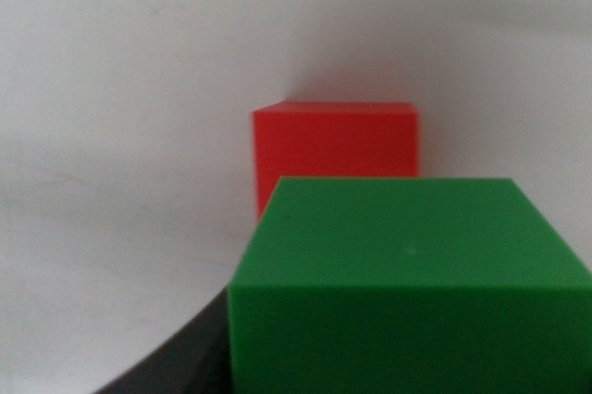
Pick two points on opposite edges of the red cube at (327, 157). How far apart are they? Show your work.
True size ≈ 5.1 cm
Opposite edges: (254, 161), (419, 154)
Apparent size = sqrt((419 - 254)^2 + (161 - 154)^2) = 165 px
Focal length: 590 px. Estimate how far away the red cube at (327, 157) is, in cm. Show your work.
Distance = focal length * true size / apparent size = 590 * 5.1 / 165 = 18.2 cm
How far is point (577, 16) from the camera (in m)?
0.21
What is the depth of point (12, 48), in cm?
22.4
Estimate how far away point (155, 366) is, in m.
0.08
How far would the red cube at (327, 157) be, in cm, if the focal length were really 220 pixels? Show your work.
Distance = focal length * true size / apparent size = 220 * 5.1 / 165 = 6.8 cm
